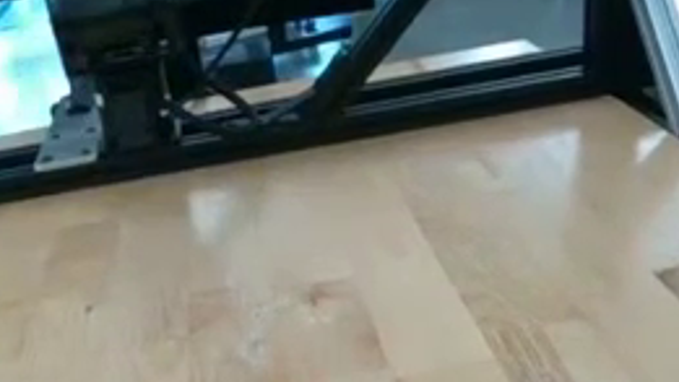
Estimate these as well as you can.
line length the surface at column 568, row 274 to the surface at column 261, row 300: 15.9cm
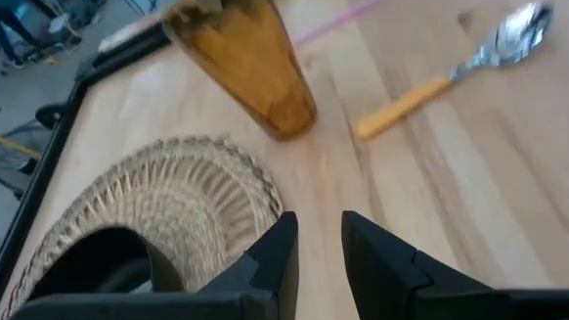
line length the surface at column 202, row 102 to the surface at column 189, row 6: 20.4cm
